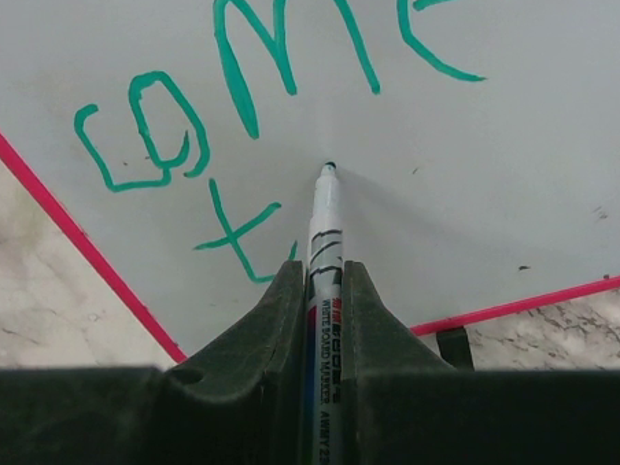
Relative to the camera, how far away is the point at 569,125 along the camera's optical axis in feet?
0.572

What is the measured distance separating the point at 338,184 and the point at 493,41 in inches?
2.63

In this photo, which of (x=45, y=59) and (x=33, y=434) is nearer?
(x=33, y=434)

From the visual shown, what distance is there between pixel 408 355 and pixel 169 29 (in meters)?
0.122

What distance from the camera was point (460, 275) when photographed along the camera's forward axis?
0.722ft

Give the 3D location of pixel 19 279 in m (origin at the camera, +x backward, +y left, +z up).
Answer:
(-0.330, 0.170, -0.027)

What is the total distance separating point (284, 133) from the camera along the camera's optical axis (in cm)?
18.0

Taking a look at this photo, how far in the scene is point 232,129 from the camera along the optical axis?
0.590 feet

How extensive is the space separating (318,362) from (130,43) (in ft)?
0.367

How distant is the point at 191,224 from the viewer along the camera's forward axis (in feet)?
0.677

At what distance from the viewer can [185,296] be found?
231mm

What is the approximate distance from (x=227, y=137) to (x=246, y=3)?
46mm

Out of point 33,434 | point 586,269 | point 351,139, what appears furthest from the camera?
point 586,269

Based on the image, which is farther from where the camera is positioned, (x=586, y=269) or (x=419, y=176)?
(x=586, y=269)

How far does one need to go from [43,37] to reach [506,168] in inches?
6.09

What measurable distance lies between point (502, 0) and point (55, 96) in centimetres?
14.1

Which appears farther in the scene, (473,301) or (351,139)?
(473,301)

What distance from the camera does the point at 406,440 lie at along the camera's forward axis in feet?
0.115

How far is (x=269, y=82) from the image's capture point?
0.553ft

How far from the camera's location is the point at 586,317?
9.55 inches

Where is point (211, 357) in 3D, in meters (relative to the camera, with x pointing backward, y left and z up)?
(-0.086, 0.015, -0.019)

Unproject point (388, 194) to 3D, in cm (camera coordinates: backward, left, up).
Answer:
(-19.5, -2.9, 1.4)

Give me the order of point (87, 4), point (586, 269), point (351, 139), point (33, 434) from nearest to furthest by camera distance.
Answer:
point (33, 434) < point (87, 4) < point (351, 139) < point (586, 269)
